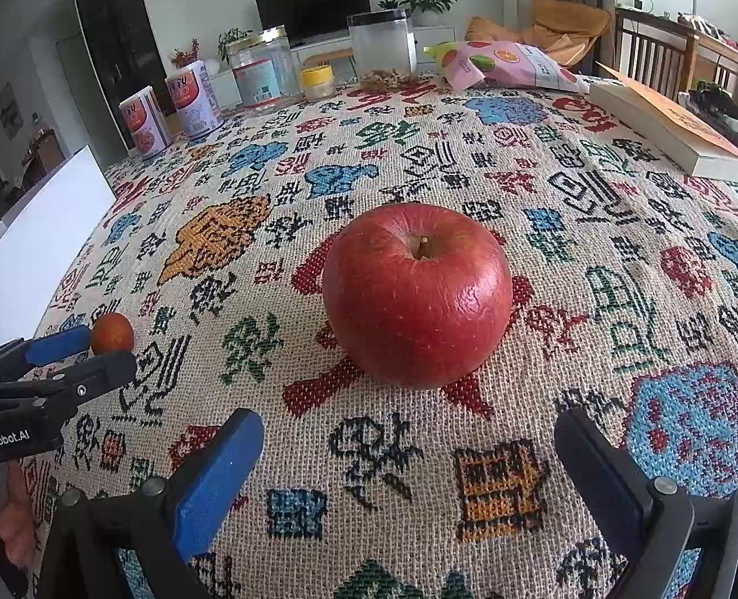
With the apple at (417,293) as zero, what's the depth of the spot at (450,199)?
10.6 centimetres

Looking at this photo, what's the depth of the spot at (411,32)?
35.0 centimetres

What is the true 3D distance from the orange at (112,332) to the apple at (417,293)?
18.1 centimetres

